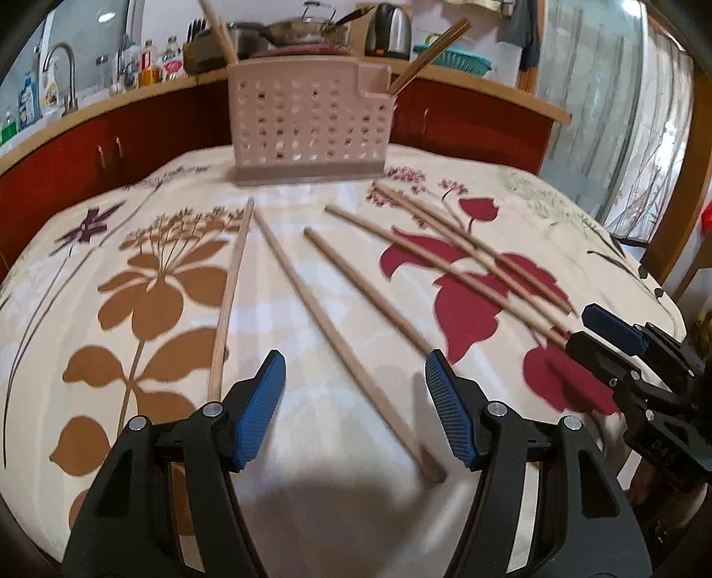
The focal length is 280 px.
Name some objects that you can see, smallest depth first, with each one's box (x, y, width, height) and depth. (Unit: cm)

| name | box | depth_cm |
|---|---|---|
| wooden chopstick | [255, 210, 191, 272] | 9.6 |
| wooden chopstick | [207, 197, 48, 205] | 11.3 |
| wooden chopstick | [304, 227, 130, 130] | 15.1 |
| wooden chopstick | [409, 199, 165, 116] | 18.0 |
| pink plastic basket | [228, 56, 167, 129] | 24.3 |
| wooden chopstick | [373, 183, 195, 150] | 27.7 |
| red cabinet | [404, 79, 149, 95] | 57.1 |

